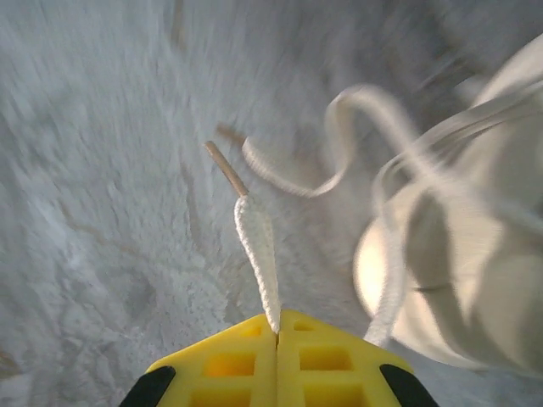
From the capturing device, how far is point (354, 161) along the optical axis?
6.96 inches

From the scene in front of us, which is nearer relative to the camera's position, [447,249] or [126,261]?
[447,249]

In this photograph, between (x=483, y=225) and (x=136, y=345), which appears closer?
(x=483, y=225)

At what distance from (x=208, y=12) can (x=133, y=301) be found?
0.153 metres

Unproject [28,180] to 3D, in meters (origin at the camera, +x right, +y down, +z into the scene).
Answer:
(-0.118, -0.011, 0.158)

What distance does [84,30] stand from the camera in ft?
0.548

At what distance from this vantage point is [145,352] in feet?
0.517

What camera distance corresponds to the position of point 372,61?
18.3 cm

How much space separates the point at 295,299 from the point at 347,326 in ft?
0.100

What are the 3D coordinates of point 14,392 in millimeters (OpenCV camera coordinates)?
(-118, 86, 150)

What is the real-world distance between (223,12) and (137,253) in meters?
0.134

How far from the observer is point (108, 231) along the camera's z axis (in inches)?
6.31

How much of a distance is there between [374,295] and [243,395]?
0.110 m

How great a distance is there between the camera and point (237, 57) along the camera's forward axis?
0.175m

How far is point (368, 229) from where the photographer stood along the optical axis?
174 mm

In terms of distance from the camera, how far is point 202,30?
6.83 inches

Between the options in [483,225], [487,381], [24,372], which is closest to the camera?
[483,225]

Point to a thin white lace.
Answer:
(256, 243)
